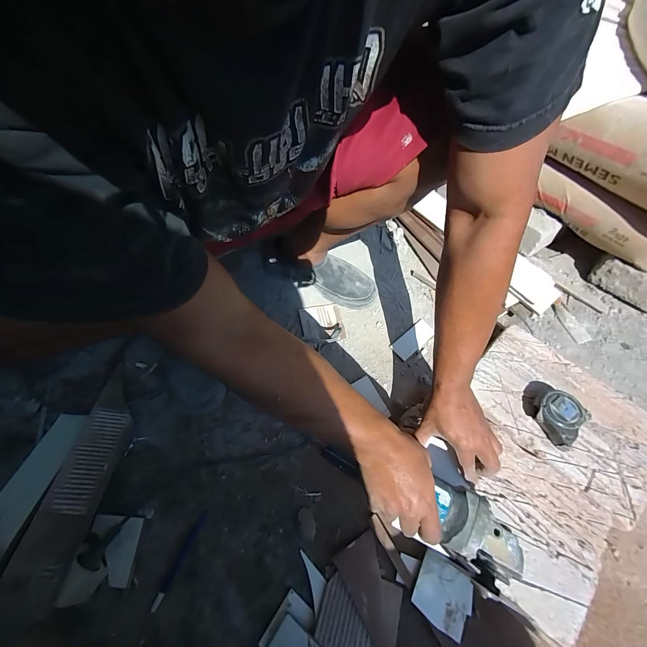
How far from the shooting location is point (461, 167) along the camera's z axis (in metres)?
0.265

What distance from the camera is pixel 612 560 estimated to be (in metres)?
0.453

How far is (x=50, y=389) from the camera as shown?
1.790ft

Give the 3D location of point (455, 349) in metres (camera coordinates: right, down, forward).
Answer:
(0.173, 0.034, 0.377)

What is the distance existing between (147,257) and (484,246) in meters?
0.308

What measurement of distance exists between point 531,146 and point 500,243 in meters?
0.087

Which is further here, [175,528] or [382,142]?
[175,528]

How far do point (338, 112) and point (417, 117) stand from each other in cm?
11.3

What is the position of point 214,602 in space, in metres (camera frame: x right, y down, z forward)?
(-0.162, 0.415, 0.428)

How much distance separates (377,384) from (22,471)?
64.4cm

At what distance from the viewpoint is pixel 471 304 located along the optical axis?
13.34 inches

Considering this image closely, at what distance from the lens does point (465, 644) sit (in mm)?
407

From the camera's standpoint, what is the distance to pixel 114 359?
0.580 meters

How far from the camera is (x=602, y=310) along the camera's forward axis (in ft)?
2.222

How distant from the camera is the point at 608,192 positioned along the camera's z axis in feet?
1.934

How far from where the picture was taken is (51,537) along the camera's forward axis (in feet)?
1.367

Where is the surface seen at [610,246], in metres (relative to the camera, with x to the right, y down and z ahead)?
(0.635, -0.171, 0.639)

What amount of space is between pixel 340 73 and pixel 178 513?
2.060 ft

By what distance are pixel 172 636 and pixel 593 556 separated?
1.974 feet

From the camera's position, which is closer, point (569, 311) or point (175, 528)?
point (175, 528)

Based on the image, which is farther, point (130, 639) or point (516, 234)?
point (130, 639)

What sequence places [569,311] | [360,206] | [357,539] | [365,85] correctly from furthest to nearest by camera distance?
[569,311] → [357,539] → [360,206] → [365,85]

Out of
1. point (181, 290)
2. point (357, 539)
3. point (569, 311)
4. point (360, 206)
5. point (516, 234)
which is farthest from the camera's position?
point (569, 311)
